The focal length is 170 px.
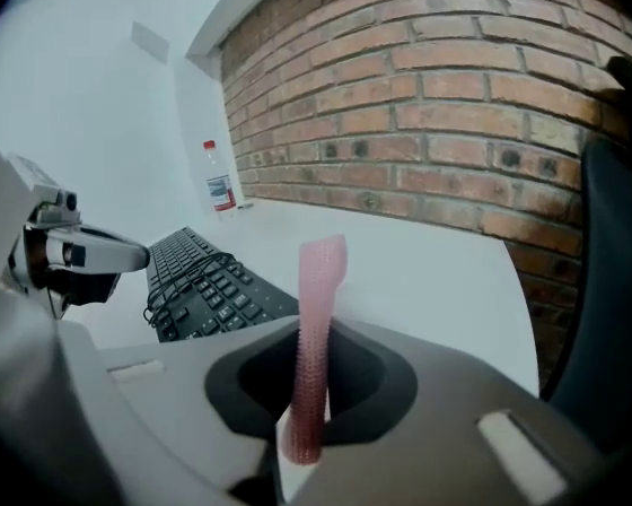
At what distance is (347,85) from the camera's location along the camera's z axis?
0.257 metres

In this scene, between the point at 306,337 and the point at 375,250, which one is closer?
the point at 306,337

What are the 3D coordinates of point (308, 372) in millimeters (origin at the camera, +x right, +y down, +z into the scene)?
(-4, 64, 83)

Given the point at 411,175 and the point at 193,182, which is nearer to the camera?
the point at 411,175

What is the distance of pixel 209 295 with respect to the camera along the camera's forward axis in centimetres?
17.0

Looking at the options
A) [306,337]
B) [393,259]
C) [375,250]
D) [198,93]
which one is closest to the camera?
[306,337]

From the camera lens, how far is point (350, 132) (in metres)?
0.315

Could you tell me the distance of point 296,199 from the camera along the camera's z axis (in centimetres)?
52.1

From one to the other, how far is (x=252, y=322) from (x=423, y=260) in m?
0.231

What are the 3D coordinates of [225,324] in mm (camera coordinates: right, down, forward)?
(-81, 66, 139)

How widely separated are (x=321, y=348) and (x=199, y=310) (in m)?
0.146

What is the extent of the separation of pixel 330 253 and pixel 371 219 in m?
0.292

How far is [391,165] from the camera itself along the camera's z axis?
11.88 inches

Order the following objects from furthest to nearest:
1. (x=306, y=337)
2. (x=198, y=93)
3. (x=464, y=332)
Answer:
(x=198, y=93)
(x=464, y=332)
(x=306, y=337)

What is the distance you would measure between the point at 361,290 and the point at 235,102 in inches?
30.30

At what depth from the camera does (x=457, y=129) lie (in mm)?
192

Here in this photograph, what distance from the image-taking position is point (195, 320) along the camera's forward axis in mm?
146

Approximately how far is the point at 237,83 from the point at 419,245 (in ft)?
2.571

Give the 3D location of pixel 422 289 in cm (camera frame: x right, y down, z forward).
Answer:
(12.4, 4.5, 17.9)

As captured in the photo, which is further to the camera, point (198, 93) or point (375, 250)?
point (198, 93)

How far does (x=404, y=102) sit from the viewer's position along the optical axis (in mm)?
219

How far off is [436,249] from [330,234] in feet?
0.611

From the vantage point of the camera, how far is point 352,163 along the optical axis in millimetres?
350
